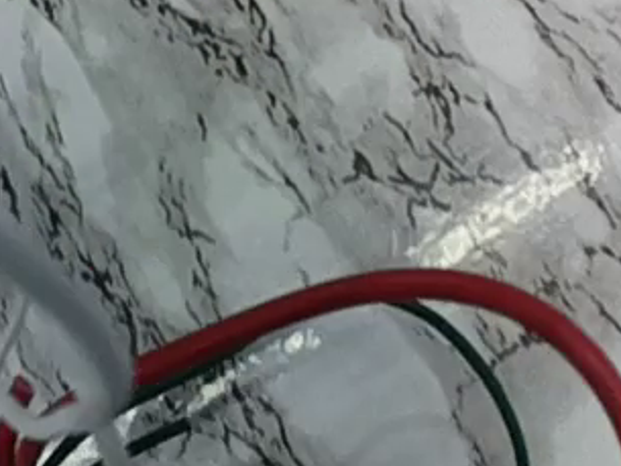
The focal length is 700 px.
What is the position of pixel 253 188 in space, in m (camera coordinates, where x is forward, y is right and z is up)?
(0.123, -0.010, 0.008)

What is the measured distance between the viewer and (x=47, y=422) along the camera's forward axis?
12.1 centimetres

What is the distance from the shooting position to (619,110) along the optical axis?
11.9cm

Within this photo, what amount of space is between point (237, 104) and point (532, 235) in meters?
0.057

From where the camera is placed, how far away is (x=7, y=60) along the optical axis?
0.129 m

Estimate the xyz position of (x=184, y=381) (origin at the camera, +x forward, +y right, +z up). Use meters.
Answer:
(0.120, -0.022, -0.026)

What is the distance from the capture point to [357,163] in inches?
4.79

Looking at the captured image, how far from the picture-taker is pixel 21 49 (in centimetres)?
12.9

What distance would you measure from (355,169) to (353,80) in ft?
0.053

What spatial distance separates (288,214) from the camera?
12.2 centimetres

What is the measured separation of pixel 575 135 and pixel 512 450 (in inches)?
2.17

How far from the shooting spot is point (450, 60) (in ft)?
0.401

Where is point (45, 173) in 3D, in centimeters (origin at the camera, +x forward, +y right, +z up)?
(12.6, -5.0, 1.1)

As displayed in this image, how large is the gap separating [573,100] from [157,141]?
0.076m

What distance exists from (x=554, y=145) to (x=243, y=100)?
0.185ft

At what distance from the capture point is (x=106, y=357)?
0.118 m

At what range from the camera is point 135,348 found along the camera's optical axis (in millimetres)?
121
